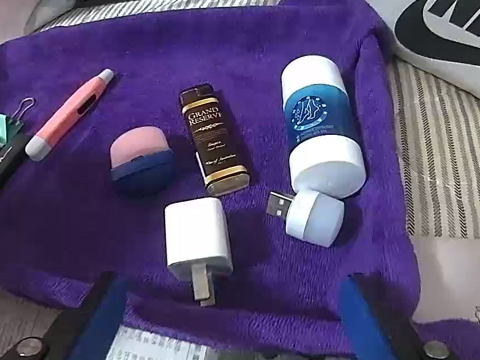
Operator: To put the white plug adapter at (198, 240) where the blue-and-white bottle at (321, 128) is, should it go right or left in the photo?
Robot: right
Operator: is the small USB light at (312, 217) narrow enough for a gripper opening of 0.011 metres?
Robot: nope
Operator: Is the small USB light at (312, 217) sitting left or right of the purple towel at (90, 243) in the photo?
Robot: right
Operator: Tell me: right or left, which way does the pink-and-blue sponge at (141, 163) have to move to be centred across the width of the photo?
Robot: right
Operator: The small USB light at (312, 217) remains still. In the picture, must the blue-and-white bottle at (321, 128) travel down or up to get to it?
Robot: down
